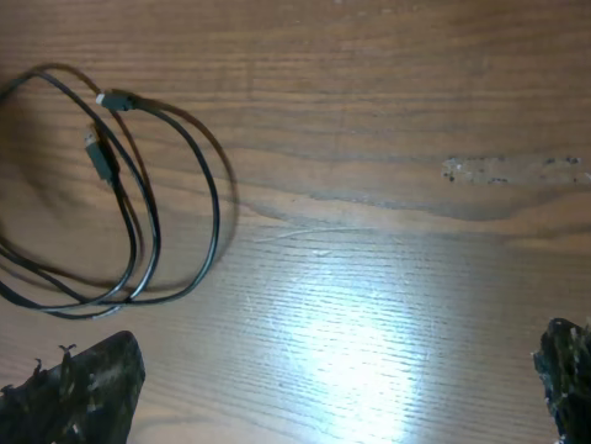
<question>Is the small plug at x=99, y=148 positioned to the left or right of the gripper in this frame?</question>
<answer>left</answer>
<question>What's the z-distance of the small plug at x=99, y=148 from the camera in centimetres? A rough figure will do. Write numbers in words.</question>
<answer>thirty centimetres</answer>
